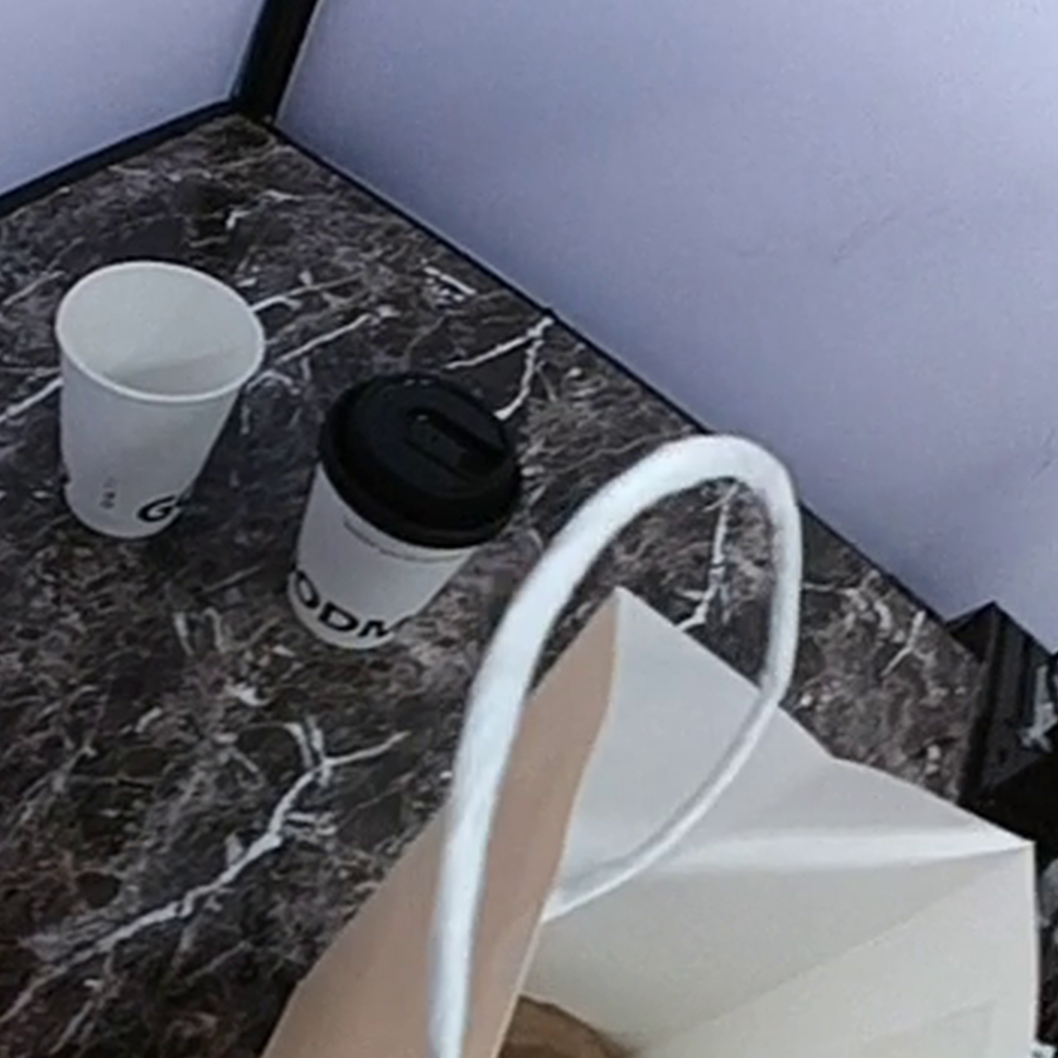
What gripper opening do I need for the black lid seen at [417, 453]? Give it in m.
Approximately 0.085 metres

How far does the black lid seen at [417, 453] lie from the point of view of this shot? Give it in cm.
Approximately 41.3 centimetres

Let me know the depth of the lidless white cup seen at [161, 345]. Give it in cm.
Approximately 44.4 centimetres

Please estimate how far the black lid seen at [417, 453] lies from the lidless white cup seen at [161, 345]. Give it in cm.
Approximately 13.1 centimetres

